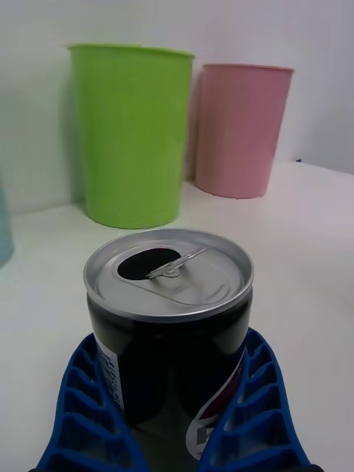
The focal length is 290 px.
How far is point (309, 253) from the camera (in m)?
0.38
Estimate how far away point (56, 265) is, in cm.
32.6
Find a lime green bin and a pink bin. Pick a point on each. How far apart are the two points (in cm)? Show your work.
Lime green bin: at (133, 116), depth ≈ 34.4 cm
Pink bin: at (240, 119), depth ≈ 49.2 cm
Gap across the image ≈ 17.1 cm
Depth gap = 49.2 - 34.4 = 14.8 cm
Straight-line distance = √(gap across the image² + depth gap²) = √(17.1² + 14.8²) = 22.6 cm
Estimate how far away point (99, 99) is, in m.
0.34
